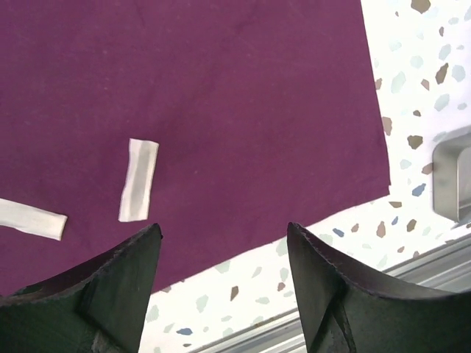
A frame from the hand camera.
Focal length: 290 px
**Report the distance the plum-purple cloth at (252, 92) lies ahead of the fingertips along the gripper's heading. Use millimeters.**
About 136 millimetres

